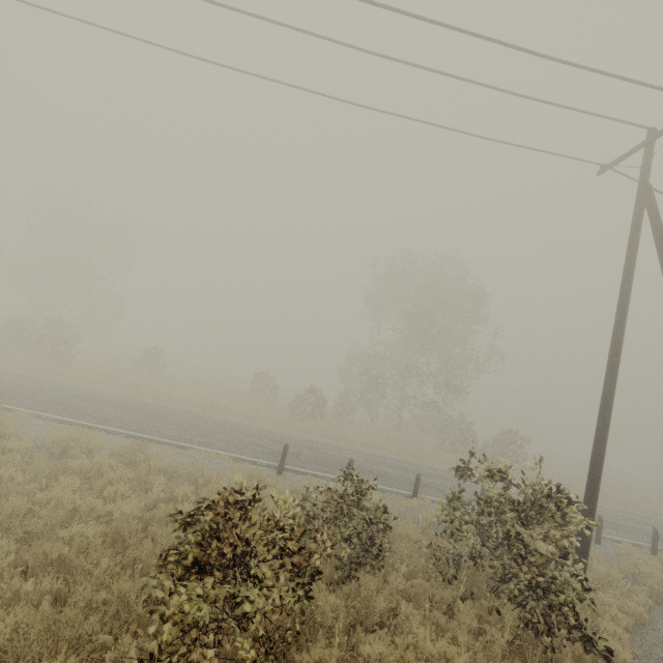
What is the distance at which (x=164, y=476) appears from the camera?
909 cm

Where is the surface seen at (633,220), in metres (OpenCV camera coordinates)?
(8.06, -2.97, 8.84)

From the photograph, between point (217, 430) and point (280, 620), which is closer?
point (280, 620)

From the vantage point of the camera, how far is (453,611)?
6496 millimetres

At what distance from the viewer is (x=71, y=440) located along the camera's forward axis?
9.48 metres

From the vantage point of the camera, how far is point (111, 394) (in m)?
17.5

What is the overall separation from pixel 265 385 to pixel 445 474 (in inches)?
717

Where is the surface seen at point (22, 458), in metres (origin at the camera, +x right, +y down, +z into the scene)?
(-7.27, 2.98, 7.79)

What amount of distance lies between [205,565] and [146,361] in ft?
105

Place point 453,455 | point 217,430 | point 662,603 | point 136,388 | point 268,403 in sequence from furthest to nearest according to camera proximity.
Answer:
point 268,403 → point 453,455 → point 136,388 → point 217,430 → point 662,603

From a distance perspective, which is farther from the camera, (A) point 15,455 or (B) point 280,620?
(A) point 15,455

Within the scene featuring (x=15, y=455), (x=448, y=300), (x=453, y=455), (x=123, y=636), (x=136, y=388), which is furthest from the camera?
(x=448, y=300)

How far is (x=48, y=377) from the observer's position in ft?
61.9

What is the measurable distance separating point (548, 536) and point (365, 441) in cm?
1811

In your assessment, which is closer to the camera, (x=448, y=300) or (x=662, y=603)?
(x=662, y=603)

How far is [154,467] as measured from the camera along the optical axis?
875 centimetres

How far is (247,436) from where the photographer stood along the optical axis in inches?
595

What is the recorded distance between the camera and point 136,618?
434 cm
